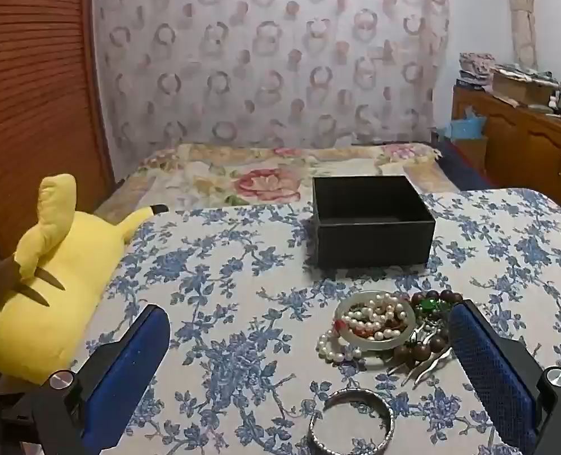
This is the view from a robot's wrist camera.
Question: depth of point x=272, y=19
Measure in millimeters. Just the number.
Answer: 1851

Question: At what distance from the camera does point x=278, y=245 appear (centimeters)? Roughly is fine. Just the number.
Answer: 42

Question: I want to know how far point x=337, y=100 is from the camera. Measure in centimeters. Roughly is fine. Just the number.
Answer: 213

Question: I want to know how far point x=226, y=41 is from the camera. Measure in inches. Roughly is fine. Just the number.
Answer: 75

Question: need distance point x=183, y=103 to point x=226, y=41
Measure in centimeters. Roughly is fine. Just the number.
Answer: 48

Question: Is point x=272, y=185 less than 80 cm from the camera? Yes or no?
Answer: no

